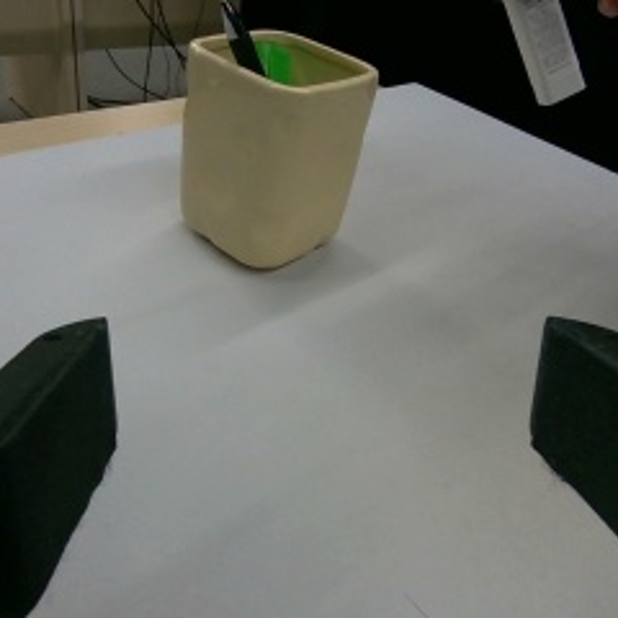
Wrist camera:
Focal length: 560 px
Q: If the arm carries something sideways from the white marker at 544,47 to the cream square cup at 276,148, which direction does it move across the picture, right or left? Format: JSON
A: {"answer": "left"}
Q: If the white marker at 544,47 is tapped gently on its right side as the camera sees it, so it shifts a bit, are the cream square cup at 276,148 and the white marker at 544,47 closer together or further apart afterwards? Format: JSON
A: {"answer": "closer together"}
Q: To crop the white marker at 544,47 out of the photo while keeping the cream square cup at 276,148, which edge should you trim from: top or bottom? Format: JSON
A: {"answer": "top"}
Q: Cropping slivers off the image's lower edge, which object is lost sooner, the cream square cup at 276,148 or the white marker at 544,47? Format: JSON
A: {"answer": "the cream square cup"}
